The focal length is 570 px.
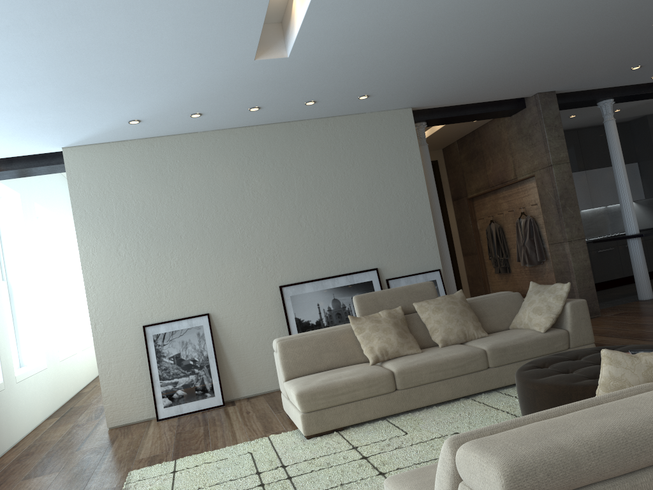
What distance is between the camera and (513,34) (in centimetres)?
509

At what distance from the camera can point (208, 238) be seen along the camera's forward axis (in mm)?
6261

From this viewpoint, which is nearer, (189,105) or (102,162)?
(189,105)

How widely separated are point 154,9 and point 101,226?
3.11m

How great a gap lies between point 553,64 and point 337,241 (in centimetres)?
310

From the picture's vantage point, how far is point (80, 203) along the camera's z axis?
19.7 feet

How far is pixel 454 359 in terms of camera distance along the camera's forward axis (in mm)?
4436

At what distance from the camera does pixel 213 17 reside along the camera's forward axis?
3.75m

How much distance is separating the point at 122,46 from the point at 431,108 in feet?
14.5

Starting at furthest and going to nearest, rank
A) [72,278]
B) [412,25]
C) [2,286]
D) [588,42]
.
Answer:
1. [72,278]
2. [2,286]
3. [588,42]
4. [412,25]

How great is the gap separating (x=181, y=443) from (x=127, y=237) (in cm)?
236

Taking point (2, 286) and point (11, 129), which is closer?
point (11, 129)

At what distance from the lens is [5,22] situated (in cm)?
334

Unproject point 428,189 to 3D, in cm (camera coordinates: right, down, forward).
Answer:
(134, -73, 738)

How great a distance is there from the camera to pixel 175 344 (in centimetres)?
603

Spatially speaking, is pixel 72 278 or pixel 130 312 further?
pixel 72 278

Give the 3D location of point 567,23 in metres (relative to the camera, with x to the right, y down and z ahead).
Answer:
(2.16, -1.98, 5.07)

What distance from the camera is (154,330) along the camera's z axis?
6.02m

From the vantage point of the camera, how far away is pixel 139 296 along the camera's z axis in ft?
19.8

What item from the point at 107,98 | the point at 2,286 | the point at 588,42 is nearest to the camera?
the point at 107,98

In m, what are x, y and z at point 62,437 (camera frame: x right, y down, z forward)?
(-2.75, 2.00, 5.89)

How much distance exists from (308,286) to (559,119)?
158 inches

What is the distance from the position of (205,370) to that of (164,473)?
207 cm
